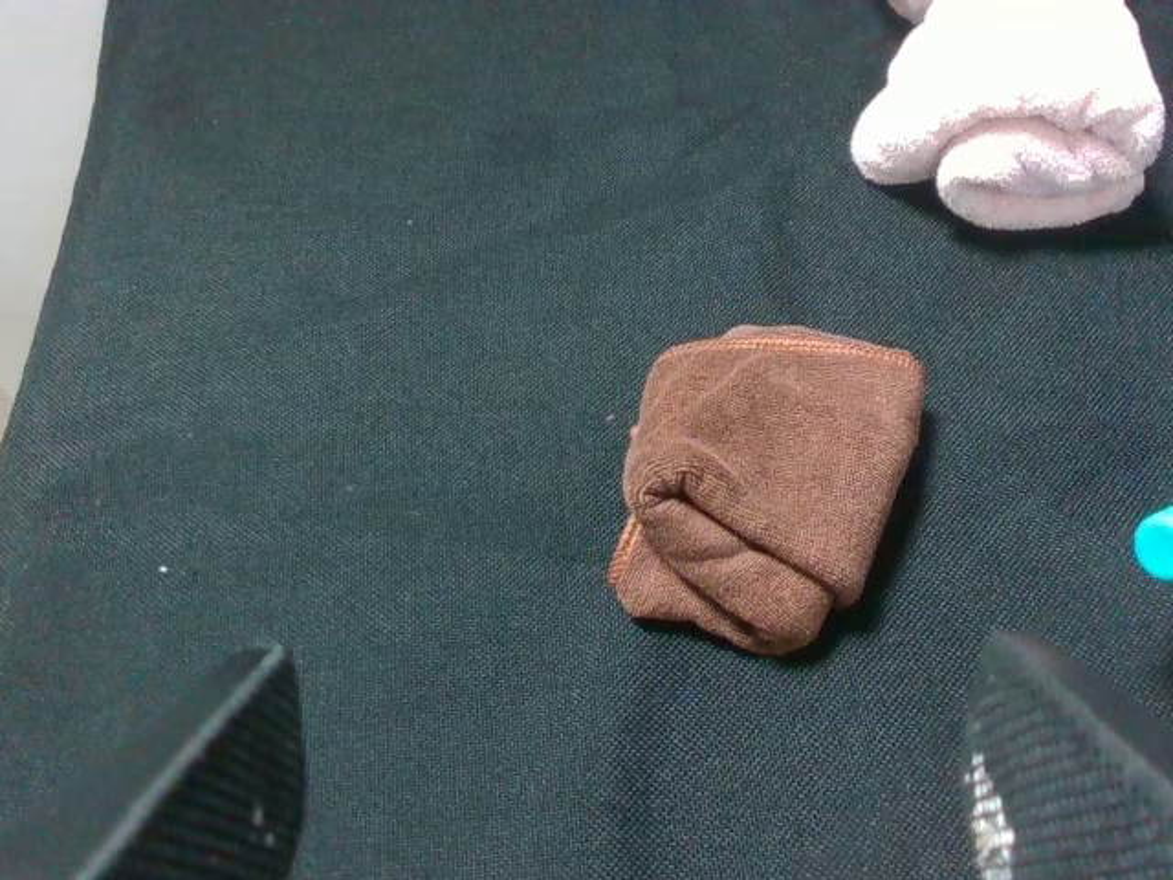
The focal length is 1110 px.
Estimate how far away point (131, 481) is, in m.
0.42
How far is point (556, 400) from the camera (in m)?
0.43
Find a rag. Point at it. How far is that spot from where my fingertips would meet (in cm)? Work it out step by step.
Where the fingertips would meet: at (628, 716), depth ≈ 12.4 cm
Rag: at (770, 484), depth ≈ 36.1 cm
Ahead = object depth − fingertip depth = 36.1 − 12.4 = 23.7 cm
Right of the fingertips ≈ 5.3 cm
Down from the fingertips ≈ -1.7 cm
Distance = √(ahead² + right² + down²) = √(23.7² + 5.3² + (-1.7)²) = 24.3 cm
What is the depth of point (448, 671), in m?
0.38
